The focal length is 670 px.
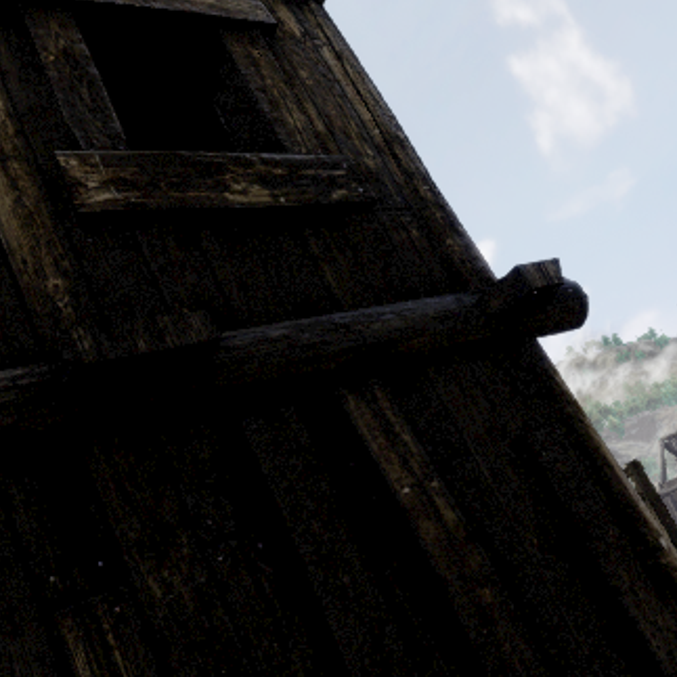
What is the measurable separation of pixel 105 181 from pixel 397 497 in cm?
172

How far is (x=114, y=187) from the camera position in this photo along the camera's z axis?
9.54ft

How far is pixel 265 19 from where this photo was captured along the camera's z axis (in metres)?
3.86

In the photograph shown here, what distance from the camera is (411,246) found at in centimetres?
346

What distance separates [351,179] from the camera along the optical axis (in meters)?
3.42

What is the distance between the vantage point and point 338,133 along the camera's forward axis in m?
3.70

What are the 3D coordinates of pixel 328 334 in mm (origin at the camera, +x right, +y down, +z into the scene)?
(-20, -4, 2787)

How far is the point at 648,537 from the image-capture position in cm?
285

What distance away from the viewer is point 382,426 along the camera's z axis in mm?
2685

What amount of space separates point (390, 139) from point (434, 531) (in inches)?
88.9

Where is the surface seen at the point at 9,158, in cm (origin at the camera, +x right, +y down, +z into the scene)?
(-126, -69, 292)

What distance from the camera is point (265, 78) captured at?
3675mm

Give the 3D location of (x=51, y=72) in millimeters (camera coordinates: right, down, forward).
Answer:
(-1197, -1122, 3205)

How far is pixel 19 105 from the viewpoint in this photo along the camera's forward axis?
122 inches
